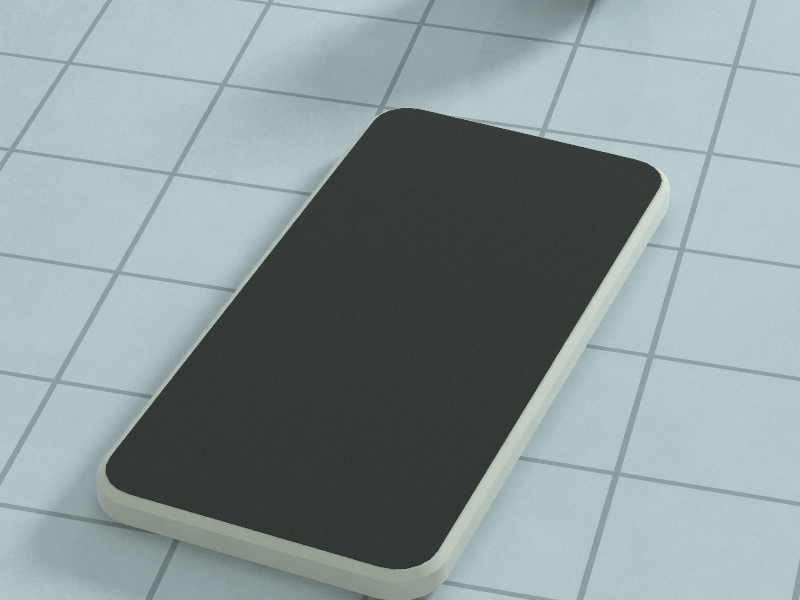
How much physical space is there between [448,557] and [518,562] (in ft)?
0.055

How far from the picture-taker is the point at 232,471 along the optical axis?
559 mm

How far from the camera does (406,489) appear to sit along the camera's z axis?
555mm

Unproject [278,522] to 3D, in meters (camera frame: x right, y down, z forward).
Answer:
(-0.024, 0.044, 0.547)

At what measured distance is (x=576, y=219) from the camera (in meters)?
0.631

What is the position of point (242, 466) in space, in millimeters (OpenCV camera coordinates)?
(-32, 34, 561)

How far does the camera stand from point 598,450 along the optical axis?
578mm

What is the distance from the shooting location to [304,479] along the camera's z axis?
0.557 meters

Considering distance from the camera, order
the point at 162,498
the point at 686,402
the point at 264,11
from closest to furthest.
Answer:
the point at 162,498 < the point at 686,402 < the point at 264,11

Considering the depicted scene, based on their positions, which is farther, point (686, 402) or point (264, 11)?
point (264, 11)

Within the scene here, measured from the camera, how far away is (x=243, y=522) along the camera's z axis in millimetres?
547

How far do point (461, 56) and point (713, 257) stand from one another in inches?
4.08

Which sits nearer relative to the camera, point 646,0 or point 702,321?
point 702,321

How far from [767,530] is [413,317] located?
0.094 meters

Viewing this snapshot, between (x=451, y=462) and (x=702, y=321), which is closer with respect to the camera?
(x=451, y=462)

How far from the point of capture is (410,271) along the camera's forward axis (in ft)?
2.016

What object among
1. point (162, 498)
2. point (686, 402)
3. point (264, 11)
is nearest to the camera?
point (162, 498)

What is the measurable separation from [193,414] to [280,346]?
0.029m

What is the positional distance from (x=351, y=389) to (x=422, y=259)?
49 mm

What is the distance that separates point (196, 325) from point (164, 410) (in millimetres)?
41

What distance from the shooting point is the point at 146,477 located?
1.830ft

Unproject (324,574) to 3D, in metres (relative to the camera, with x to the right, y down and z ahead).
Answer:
(-0.015, 0.054, 0.541)

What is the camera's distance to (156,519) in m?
0.552
